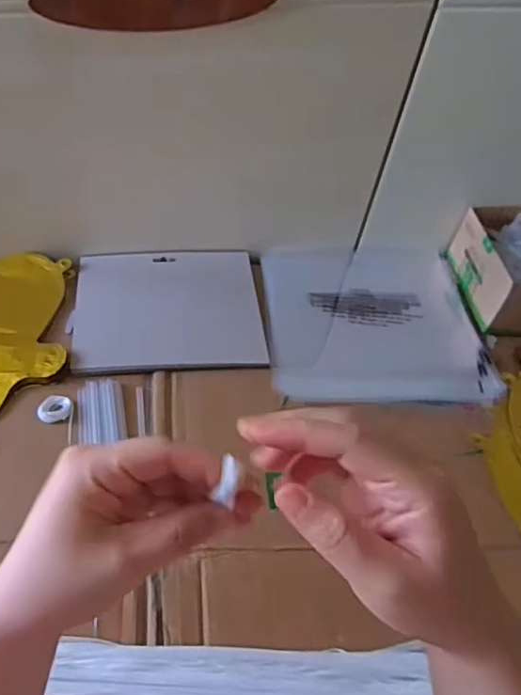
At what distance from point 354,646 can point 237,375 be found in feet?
0.795

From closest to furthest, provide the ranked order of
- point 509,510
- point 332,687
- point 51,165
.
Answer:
point 332,687
point 509,510
point 51,165

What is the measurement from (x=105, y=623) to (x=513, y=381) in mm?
433

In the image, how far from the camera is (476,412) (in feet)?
1.888

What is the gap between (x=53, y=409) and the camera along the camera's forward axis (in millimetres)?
497

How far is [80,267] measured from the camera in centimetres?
62.3

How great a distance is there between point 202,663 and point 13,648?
0.190 metres

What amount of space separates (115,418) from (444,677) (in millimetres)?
322

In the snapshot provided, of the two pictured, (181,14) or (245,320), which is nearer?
(181,14)

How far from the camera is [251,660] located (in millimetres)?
392

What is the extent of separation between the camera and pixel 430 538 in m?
0.232

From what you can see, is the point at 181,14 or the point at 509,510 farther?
the point at 509,510

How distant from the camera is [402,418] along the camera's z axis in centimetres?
56.8

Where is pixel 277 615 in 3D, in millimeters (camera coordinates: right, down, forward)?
(7, 196, 429)

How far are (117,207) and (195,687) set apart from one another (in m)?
0.482

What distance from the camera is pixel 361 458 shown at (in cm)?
23.4

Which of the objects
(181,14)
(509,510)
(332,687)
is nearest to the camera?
(332,687)

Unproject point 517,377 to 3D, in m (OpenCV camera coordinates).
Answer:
(0.237, 0.028, 0.604)

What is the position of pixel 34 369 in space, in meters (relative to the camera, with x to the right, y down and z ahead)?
(-0.221, 0.021, 0.519)

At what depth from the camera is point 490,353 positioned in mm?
629

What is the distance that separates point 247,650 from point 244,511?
20.1 centimetres

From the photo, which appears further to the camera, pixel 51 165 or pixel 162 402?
pixel 51 165

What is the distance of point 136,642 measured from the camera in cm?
40.0
